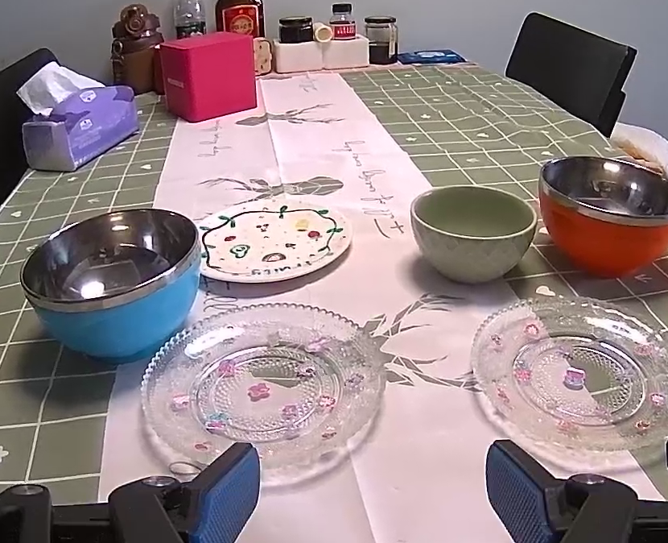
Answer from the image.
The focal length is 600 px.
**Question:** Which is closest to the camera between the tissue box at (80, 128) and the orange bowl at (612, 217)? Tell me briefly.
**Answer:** The orange bowl, it seems.

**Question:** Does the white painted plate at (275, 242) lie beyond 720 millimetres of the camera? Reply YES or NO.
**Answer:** NO

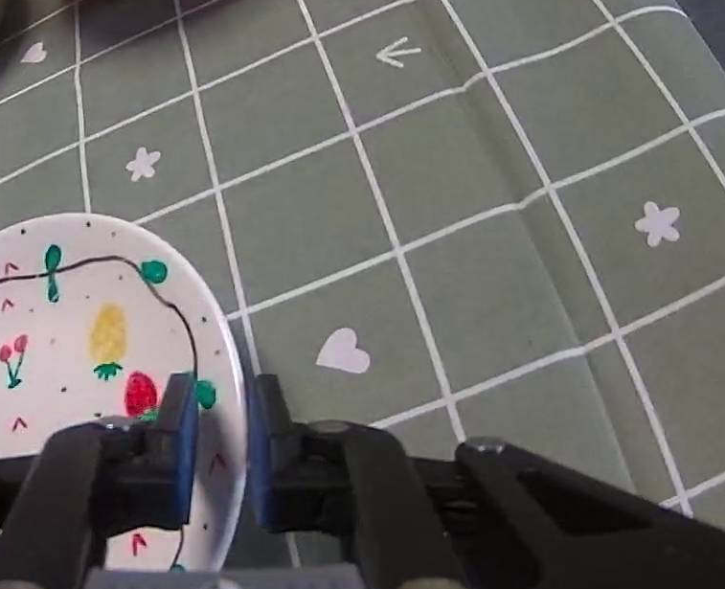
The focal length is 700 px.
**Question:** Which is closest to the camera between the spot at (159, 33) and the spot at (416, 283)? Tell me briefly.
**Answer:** The spot at (416, 283), it seems.

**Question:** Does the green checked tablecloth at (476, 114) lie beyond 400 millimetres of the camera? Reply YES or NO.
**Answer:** NO

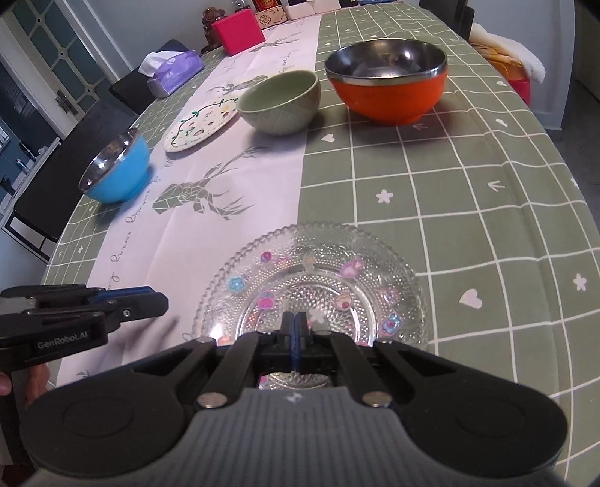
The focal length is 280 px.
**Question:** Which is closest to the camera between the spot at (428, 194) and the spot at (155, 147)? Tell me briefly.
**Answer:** The spot at (428, 194), it seems.

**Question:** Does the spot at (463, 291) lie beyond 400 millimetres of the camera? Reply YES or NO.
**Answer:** NO

